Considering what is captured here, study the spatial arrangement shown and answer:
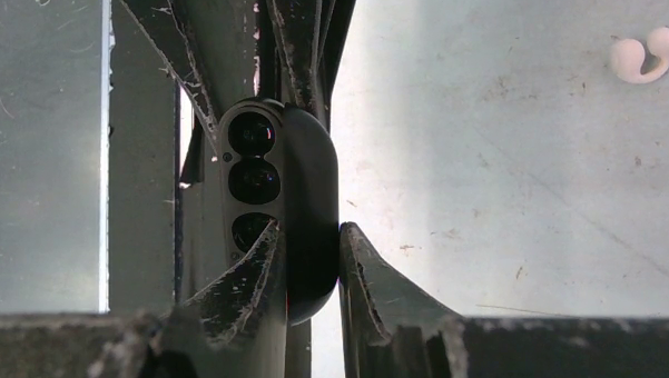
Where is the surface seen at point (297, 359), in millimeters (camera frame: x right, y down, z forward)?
(-23, 103, 291)

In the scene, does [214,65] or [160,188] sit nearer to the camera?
[214,65]

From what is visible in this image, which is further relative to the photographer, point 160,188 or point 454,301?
point 160,188

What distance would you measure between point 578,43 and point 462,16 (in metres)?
0.059

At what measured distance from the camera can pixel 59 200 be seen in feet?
1.145

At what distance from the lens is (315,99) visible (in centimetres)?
14.7

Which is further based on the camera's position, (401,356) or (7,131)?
(7,131)

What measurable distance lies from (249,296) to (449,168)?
0.187 meters

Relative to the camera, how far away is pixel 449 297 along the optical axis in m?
0.257

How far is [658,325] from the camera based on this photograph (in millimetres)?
36

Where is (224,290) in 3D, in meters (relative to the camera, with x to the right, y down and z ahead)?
(-0.021, 0.019, 0.092)

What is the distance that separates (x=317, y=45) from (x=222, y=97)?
35 mm

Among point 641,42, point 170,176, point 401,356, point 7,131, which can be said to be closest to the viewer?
point 401,356

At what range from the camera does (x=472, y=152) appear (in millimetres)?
253

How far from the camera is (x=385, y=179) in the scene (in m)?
0.269

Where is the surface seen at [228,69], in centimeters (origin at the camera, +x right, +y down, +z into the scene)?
(-3.6, -4.1, 16.1)

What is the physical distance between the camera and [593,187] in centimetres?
23.4

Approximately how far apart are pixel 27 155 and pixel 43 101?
0.145 feet

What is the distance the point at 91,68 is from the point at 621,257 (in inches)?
13.84

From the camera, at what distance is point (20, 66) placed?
1.197 ft

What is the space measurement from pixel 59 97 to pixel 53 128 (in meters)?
0.024

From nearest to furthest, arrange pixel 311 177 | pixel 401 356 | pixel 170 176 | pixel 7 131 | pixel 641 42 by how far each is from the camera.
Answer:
pixel 401 356, pixel 311 177, pixel 641 42, pixel 170 176, pixel 7 131

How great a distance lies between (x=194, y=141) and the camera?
30.8cm
